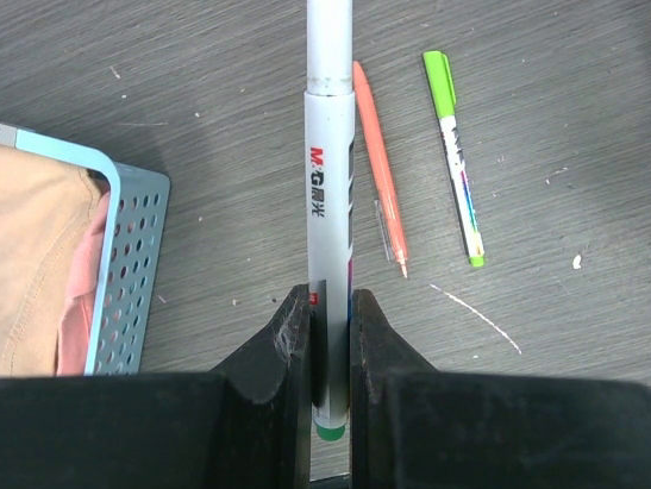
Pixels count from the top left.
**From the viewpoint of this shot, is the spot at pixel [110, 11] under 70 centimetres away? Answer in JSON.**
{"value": true}

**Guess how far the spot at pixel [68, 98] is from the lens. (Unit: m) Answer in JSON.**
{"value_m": 0.336}

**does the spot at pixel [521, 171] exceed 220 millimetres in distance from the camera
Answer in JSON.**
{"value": true}

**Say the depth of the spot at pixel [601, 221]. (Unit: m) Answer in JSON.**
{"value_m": 0.298}

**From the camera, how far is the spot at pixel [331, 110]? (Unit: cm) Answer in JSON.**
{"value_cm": 9.5}

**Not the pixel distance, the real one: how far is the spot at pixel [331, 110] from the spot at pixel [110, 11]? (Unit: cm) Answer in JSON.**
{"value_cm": 30.4}

